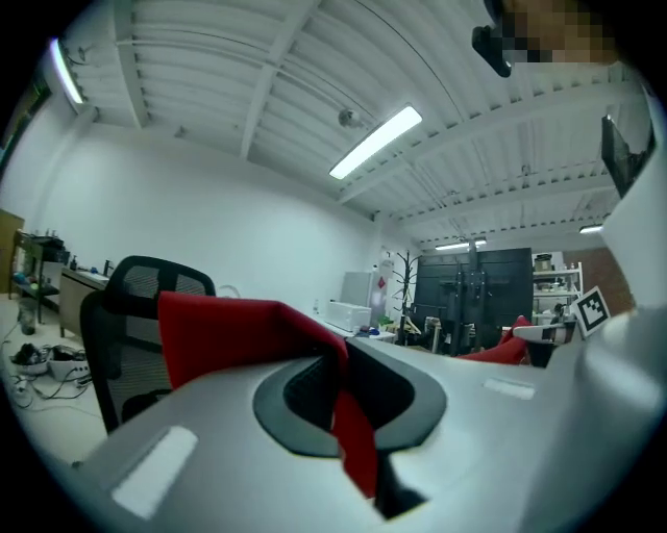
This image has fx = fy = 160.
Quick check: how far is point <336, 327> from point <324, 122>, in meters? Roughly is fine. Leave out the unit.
2.3
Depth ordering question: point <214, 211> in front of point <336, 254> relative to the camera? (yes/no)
yes
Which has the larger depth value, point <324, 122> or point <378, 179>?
point <378, 179>
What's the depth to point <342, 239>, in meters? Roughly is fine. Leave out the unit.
2.7
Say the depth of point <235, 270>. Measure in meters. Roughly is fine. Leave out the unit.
1.7
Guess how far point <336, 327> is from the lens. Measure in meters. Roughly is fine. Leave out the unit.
1.6
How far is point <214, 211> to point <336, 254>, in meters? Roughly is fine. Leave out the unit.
1.8
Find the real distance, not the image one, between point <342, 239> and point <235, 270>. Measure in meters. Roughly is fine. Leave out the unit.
1.7
